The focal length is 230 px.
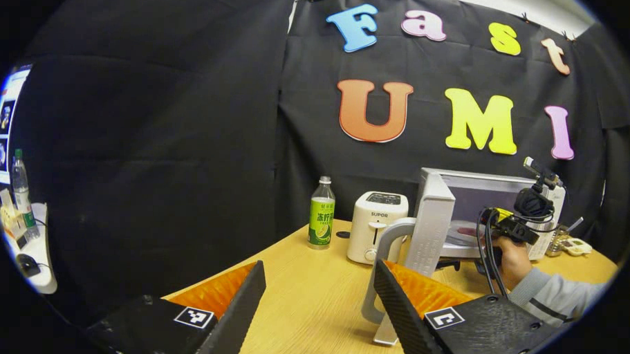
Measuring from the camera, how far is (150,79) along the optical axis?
0.474 meters

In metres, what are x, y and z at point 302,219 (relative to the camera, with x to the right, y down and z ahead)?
(-0.060, 0.228, 1.025)

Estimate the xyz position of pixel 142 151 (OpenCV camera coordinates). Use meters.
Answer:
(-0.522, -0.082, 0.513)

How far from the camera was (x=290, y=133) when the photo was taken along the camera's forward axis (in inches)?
39.28

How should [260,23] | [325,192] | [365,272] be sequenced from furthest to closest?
1. [260,23]
2. [325,192]
3. [365,272]

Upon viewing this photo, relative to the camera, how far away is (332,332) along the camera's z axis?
253 millimetres

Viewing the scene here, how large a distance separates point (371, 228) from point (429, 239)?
29.9 cm

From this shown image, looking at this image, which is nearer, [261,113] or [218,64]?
[218,64]

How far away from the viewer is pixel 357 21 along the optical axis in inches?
33.74

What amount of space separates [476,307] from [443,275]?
458mm

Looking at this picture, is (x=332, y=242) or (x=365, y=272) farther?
(x=332, y=242)

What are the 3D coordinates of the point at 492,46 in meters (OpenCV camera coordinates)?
(0.881, -0.742, 0.645)

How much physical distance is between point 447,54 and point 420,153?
0.574 m

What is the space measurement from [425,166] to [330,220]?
0.547 metres

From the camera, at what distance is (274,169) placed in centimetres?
100.9

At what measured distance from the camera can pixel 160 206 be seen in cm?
58.2

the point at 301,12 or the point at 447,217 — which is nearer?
the point at 447,217

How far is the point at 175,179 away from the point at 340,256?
56.9cm

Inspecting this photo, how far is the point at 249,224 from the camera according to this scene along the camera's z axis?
911 millimetres

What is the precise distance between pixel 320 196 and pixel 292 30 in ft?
3.474

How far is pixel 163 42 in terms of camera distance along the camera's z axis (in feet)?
1.499

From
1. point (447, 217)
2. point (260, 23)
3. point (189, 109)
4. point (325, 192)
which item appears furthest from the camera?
point (260, 23)

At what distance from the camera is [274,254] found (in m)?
0.496
